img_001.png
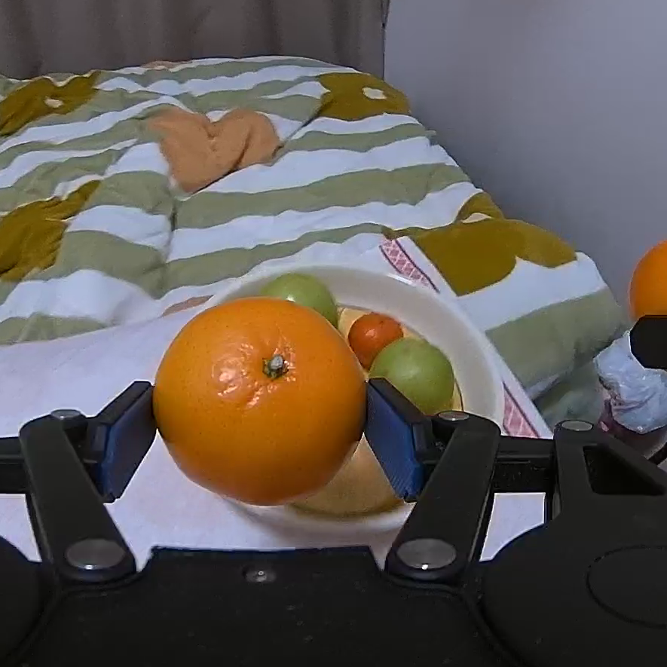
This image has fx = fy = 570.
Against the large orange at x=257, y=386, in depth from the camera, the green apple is farther.
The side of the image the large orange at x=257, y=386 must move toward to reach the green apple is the right.
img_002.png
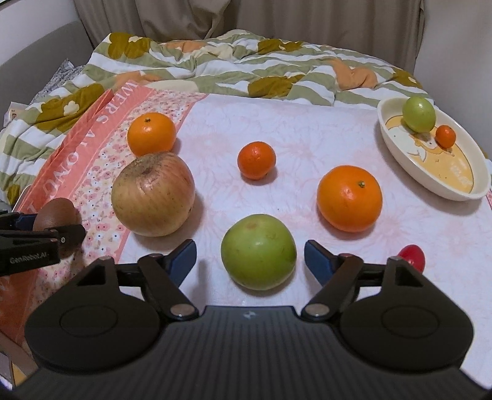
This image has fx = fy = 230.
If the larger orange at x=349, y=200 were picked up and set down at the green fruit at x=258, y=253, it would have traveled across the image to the left.
